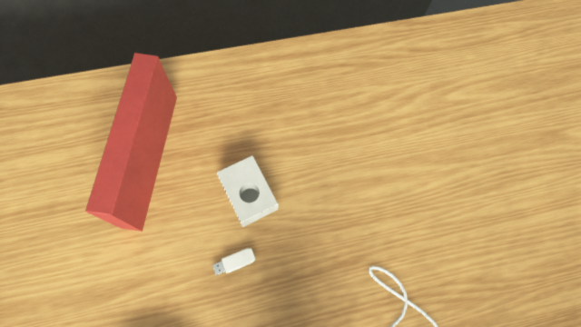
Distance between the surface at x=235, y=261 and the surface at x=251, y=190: 0.09m
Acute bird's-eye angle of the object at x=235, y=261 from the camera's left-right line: 23°
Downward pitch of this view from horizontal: 71°
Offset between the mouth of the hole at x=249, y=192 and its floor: 0.02m
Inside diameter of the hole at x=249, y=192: 0.02m
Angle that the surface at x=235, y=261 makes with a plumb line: 90°
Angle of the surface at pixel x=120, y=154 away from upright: 90°
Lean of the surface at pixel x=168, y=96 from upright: 0°
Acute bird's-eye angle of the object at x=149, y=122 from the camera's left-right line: 82°
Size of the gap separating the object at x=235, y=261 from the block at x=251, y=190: 0.03m
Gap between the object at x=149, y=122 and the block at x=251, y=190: 0.08m
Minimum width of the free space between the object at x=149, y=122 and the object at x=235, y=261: 0.09m
